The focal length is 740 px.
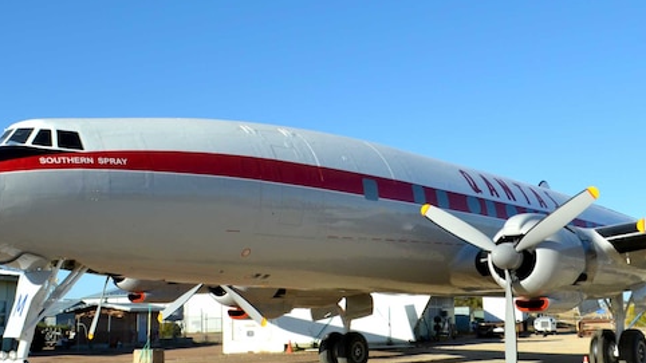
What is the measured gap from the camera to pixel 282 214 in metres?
12.1

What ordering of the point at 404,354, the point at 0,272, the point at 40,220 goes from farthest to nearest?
the point at 0,272 → the point at 404,354 → the point at 40,220

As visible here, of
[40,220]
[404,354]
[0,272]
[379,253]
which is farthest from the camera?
[0,272]

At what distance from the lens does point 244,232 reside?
11.8m

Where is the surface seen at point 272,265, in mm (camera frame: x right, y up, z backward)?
(-855, -1451, -12671)

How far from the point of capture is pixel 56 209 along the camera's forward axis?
10.2 m

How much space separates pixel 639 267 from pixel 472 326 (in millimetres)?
38426

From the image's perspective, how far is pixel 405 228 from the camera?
14.3 metres

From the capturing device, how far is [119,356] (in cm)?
3204

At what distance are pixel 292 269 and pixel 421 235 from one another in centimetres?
297

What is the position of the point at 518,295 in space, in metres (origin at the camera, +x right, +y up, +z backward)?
(3.77, -2.21, -14.13)

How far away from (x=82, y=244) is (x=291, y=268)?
378 centimetres

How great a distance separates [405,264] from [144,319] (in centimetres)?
3941

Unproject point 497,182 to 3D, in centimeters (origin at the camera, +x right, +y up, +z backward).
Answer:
(437, -4, -1826)

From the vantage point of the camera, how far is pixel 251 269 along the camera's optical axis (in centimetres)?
1261

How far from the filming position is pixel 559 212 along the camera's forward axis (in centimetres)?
1325

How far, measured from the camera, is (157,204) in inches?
428

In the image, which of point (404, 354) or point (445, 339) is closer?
point (404, 354)

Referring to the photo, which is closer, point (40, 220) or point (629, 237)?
point (40, 220)

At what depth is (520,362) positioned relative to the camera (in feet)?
70.6

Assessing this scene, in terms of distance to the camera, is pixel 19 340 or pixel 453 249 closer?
pixel 19 340

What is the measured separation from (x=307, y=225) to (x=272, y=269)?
1.04m

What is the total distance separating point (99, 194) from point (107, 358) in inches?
883
